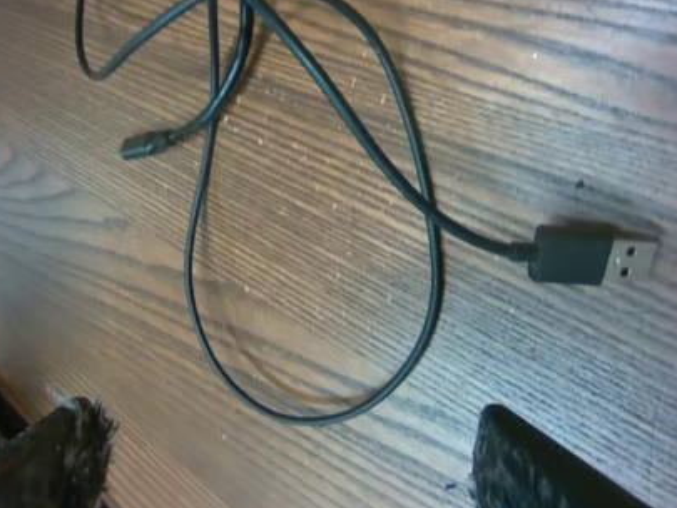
(1) side-to-side offset of the black USB plug seen at (595, 256) from fingertips
Solution: Seen from the wrist camera, the black USB plug seen at (595, 256) is offset from the fingertips by 0.078 m to the right.
